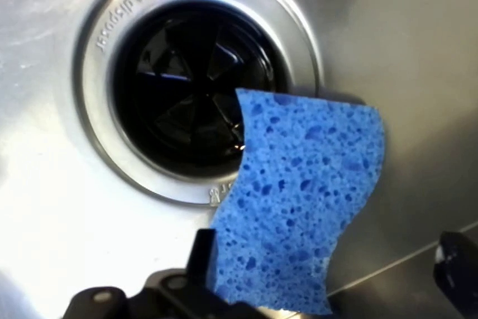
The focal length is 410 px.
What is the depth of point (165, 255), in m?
0.234
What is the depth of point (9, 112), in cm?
19.8
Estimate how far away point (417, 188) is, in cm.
22.2
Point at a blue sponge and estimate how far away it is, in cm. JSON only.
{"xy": [311, 165], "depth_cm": 19.6}
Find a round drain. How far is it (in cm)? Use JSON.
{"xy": [199, 53], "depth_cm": 22.3}
